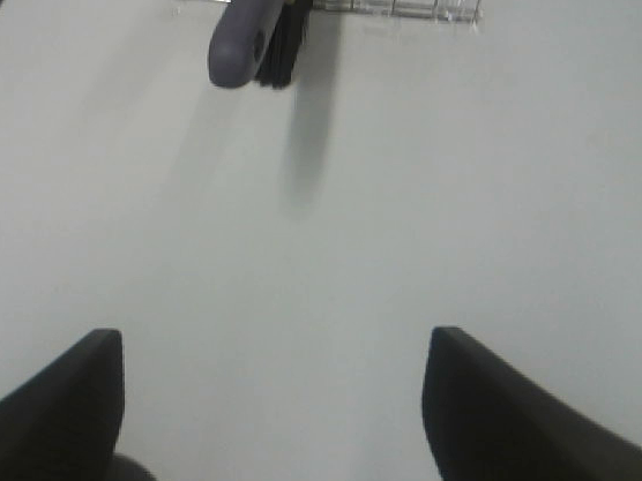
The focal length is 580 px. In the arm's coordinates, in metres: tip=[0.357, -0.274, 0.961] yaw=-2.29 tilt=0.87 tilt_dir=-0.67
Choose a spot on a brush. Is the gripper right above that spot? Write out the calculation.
Brush: at (249, 21)
Where the gripper would land: (285, 475)
Error right in the picture ≈ -0.016 m
Error up in the picture ≈ 0.219 m
Picture right, in the arm's axes = (cos(yaw), sin(yaw)) = (cos(-2.29), sin(-2.29)) = (-0.659, -0.752)
Picture up, in the arm's axes = (-sin(yaw), cos(yaw)) = (0.752, -0.659)
Move = error right · picture right + error up · picture up = -0.016 · (-0.659, -0.752) + 0.219 · (0.752, -0.659) = (0.175, -0.132) m
Target = tip + move = (0.357, -0.274) + (0.175, -0.132) = (0.532, -0.406) m
Length of the move = √(0.175² + (-0.132)²) = 0.219 m
Lined up (within 0.02 m)? 0.219 ≥ 0.02, so no
